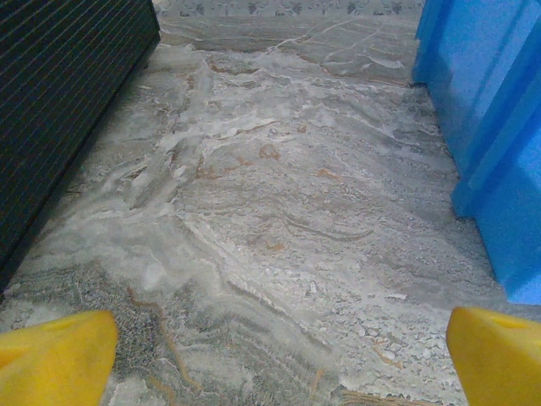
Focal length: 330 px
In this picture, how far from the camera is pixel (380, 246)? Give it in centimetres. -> around 18.0 cm
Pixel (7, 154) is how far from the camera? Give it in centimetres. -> around 15.8 cm
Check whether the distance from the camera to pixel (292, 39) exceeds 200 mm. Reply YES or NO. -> YES
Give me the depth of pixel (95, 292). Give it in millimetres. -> around 168 mm
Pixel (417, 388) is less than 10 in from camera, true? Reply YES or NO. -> YES
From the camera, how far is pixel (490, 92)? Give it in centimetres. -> around 16.7 cm
